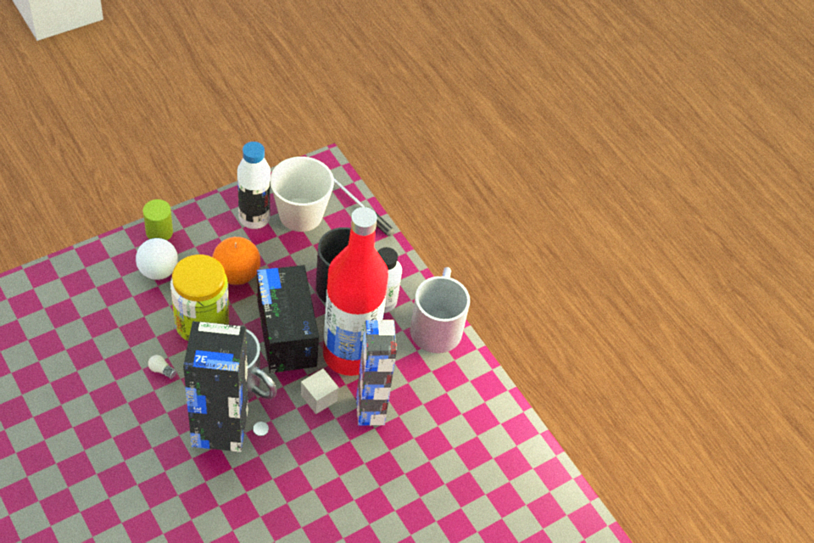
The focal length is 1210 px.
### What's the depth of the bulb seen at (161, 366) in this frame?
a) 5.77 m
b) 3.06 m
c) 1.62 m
c)

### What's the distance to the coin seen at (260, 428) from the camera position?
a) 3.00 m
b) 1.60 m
b)

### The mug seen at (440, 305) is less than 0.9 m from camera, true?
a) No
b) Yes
a)

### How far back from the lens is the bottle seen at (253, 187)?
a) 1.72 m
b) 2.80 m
a)

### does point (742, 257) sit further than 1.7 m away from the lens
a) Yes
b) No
a)

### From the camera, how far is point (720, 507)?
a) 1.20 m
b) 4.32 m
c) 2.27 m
c)

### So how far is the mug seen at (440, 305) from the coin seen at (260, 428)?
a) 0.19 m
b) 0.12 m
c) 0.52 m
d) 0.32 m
d)

